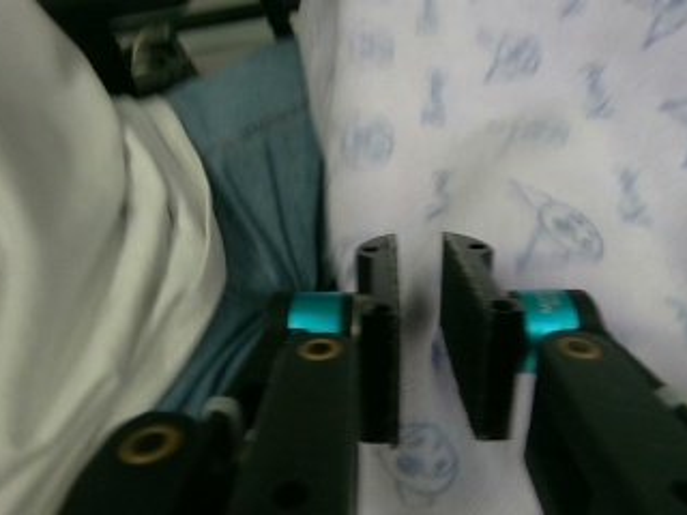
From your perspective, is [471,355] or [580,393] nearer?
[580,393]

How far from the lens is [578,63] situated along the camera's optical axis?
177 millimetres

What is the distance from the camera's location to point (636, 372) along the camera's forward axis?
0.062m

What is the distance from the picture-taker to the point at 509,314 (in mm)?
77

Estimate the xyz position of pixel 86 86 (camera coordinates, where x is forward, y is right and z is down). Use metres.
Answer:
(0.288, -0.153, -0.103)

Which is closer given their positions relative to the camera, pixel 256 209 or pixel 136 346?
pixel 136 346

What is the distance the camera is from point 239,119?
350 mm

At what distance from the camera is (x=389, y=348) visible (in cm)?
8.0

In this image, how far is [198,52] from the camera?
1286mm

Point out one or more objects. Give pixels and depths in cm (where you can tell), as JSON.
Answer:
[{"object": "white shirt", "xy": [35, 269], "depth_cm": 21.4}, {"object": "cloth", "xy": [615, 127]}]

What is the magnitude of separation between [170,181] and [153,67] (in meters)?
0.928

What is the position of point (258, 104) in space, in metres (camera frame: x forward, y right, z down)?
(0.353, -0.063, -0.115)

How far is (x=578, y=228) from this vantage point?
154 mm

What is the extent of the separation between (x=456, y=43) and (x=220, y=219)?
0.670 feet

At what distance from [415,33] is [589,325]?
0.525 feet

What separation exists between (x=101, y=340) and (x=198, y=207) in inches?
4.11

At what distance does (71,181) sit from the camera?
0.248m
